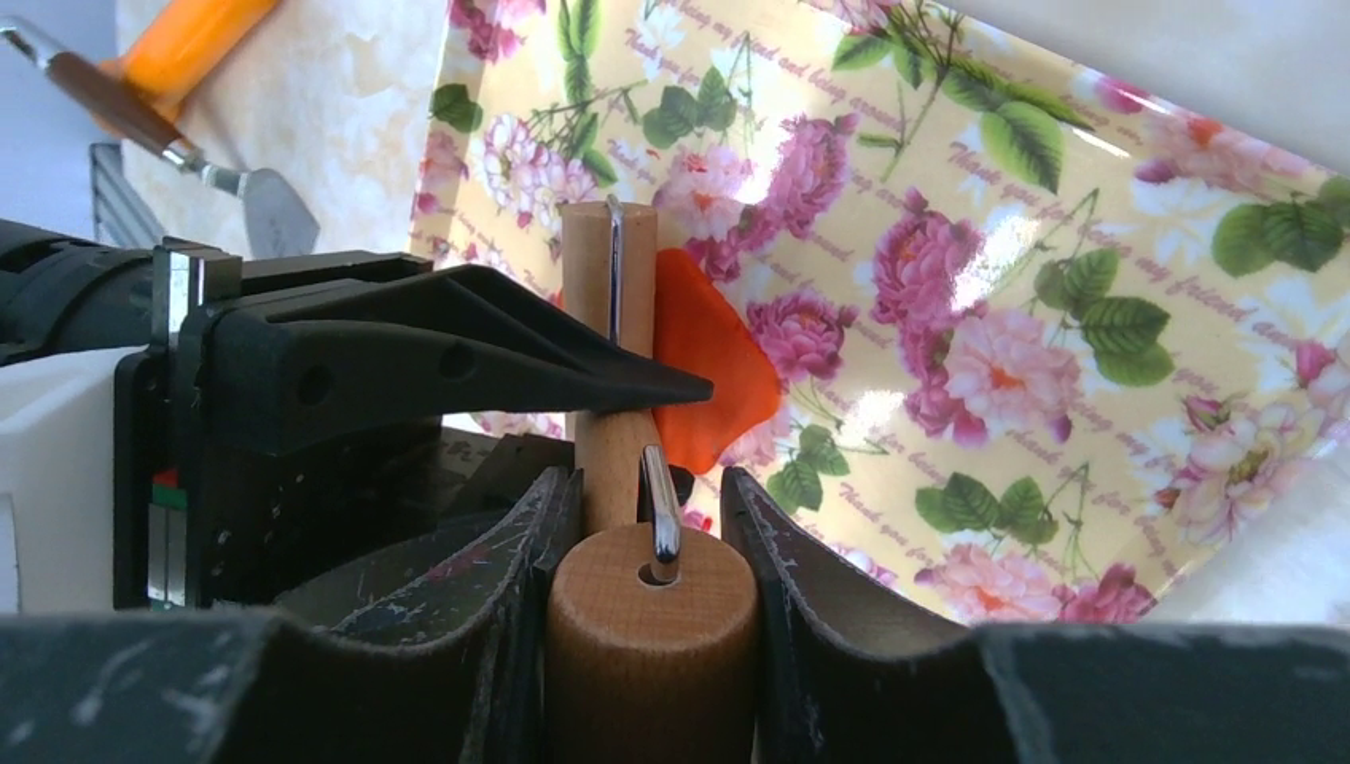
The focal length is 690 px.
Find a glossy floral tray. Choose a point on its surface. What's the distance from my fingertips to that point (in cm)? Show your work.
Where the fingertips would meet: at (657, 482), depth ≈ 14.9 cm
Glossy floral tray: at (1024, 263), depth ≈ 17.4 cm
Ahead = object depth − fingertip depth = 17.4 − 14.9 = 2.5 cm
Right of the fingertips ≈ 9.3 cm
Down from the fingertips ≈ -5.2 cm
Straight-line distance = √(ahead² + right² + down²) = √(2.5² + 9.3² + (-5.2)²) = 10.9 cm
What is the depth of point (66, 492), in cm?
10.9
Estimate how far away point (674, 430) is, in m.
0.225
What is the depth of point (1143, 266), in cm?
16.0
